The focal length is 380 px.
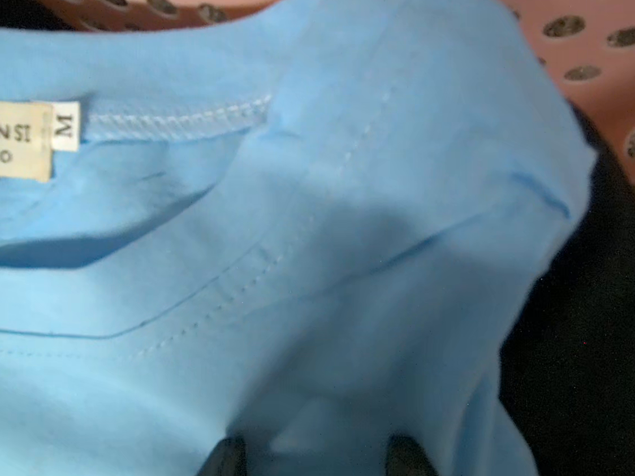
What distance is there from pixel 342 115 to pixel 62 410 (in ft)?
0.295

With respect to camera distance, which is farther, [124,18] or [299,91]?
[124,18]

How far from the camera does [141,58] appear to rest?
0.278 ft

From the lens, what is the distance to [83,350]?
0.086 meters

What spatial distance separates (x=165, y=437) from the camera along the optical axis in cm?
8.7

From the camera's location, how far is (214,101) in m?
0.083

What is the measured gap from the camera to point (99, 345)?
0.278ft

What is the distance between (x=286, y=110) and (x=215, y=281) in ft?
0.121

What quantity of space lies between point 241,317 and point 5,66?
0.240 feet

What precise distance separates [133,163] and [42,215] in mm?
24

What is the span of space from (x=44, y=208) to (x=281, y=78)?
0.200 feet

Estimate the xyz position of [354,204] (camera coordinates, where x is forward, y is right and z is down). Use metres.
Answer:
(0.076, 0.007, -0.006)

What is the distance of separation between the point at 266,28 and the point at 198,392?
2.94 inches

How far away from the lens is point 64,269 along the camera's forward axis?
3.34 inches

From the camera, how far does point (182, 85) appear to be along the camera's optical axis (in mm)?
84

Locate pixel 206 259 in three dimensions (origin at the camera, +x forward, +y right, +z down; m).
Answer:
(0.082, -0.024, 0.004)

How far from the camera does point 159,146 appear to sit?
0.084 metres

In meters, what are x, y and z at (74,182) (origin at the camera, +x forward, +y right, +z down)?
(0.085, -0.055, -0.012)

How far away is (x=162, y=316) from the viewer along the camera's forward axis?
0.272 feet

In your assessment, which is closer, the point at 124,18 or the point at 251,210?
the point at 251,210
